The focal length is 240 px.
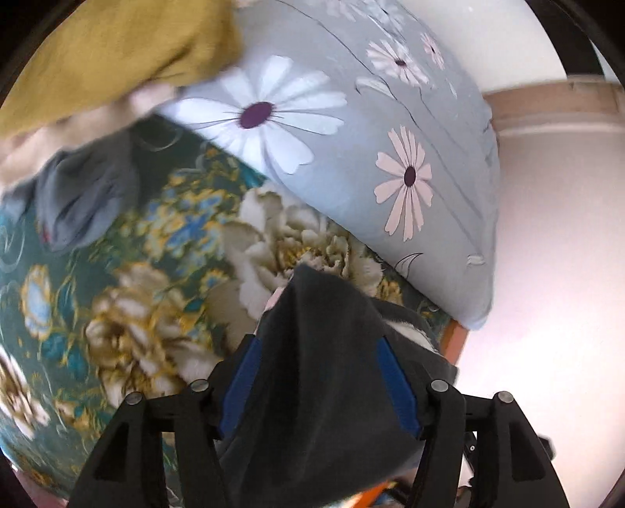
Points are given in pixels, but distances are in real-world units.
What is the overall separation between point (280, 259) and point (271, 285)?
0.103 ft

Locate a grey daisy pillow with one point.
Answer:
[370, 137]

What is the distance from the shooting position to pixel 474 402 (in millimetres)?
60

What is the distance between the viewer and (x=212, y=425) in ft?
0.18

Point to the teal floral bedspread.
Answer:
(117,274)

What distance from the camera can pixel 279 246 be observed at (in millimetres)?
276

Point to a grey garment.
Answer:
(82, 203)

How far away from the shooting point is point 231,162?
0.855 feet

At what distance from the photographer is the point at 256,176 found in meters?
0.27

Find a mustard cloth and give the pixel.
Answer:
(117,51)

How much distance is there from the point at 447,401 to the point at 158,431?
0.10 metres

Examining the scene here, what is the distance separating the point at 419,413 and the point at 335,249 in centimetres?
22.6

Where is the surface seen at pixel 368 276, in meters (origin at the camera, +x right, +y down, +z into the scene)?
(0.070, 0.017, 0.286)

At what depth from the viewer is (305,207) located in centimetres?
27.9

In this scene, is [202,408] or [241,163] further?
[241,163]

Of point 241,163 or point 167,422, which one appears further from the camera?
point 241,163

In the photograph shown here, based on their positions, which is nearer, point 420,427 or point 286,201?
point 420,427

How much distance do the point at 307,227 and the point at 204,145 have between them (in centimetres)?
16.1

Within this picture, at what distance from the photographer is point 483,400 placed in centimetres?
6.0

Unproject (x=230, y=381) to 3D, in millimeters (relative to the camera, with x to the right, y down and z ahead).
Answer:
(-29, 43, 76)

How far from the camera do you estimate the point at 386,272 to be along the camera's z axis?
0.975 ft
